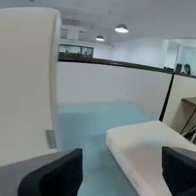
Operator: I need the actual distance from the spot at (x=103, y=114) to the flat box at (x=147, y=155), not the on-screen one. In inches, please. Reply in plain English.
Robot: Measured point to point, the spot at (x=103, y=114) and the flat box at (x=147, y=155) are 13.3 in apart.
Operator: Less than 20 in from the camera: is that where the flat box at (x=147, y=155) is? True or false?
Robot: True
Operator: Which one is more in the foreground, the spot at (x=103, y=114) or the spot at (x=117, y=76)? Reply in plain English.
Robot: Out of the spot at (x=103, y=114) and the spot at (x=117, y=76), closest to the camera is the spot at (x=103, y=114).
Operator: What's the range from the camera to the spot at (x=86, y=102)? In inches, please. Reply in plain English.
Robot: Relative to the camera, the spot at (x=86, y=102) sits at a depth of 26.9 in.
Operator: the depth at the spot at (x=185, y=111)? In inches, please. Reply in plain English.
Robot: Measured from the camera, the spot at (x=185, y=111) is 45.3 in away.
Operator: Quick one: depth of the spot at (x=161, y=60)? In inches, please. Reply in plain English.
Robot: Seen from the camera, the spot at (x=161, y=60) lies at a depth of 145.3 in.
Operator: Based on this photo, what's the distance between the spot at (x=151, y=33) and the spot at (x=117, y=76)? In inches, please. Reply in plain English.
Robot: The actual distance between the spot at (x=151, y=33) and the spot at (x=117, y=76) is close to 173.2 in.
Operator: How far is the spot at (x=151, y=33) from me, looking through this camera? In inches, please. Reply in plain English.
Robot: From the viewpoint of this photo, the spot at (x=151, y=33) is 143.1 in away.
